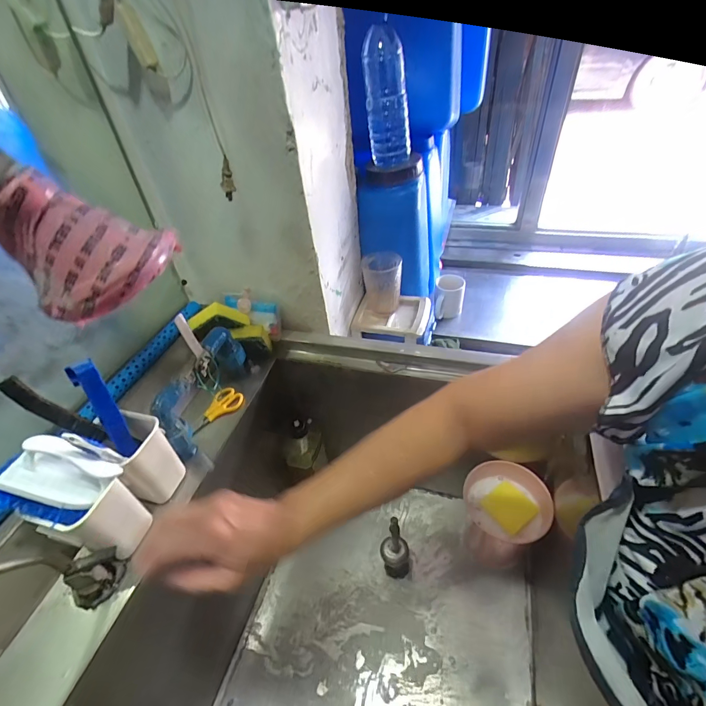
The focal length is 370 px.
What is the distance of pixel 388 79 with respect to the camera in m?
0.74

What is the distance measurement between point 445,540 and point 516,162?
5.700ft

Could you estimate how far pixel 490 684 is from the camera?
0.64 meters

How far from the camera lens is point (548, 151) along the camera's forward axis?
58.75 inches

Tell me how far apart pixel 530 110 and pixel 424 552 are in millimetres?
1762

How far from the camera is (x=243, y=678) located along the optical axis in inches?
26.58

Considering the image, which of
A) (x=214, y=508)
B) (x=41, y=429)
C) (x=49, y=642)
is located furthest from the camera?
(x=41, y=429)

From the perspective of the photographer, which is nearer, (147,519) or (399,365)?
(147,519)

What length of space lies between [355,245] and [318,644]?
80.7 centimetres

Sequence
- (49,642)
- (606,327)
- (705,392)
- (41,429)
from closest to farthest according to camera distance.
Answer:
1. (705,392)
2. (606,327)
3. (49,642)
4. (41,429)

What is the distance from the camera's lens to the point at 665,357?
212 millimetres

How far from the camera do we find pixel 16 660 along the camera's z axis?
38.7cm

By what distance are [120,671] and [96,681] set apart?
0.121 ft

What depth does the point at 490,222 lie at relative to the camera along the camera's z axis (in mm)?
1625

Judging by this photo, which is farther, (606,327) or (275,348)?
(275,348)

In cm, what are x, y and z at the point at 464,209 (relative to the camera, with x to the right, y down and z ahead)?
(54.2, -69.9, 182.3)

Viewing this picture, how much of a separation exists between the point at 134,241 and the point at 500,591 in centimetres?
87.4

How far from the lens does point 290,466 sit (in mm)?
797

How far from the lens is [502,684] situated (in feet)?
2.12

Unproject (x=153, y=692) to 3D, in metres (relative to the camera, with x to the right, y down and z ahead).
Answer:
(-0.351, 0.598, 0.659)

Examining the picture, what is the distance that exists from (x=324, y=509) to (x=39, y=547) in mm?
356

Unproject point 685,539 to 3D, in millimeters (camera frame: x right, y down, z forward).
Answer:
(199, 111, 223)

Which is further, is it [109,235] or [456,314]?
[456,314]
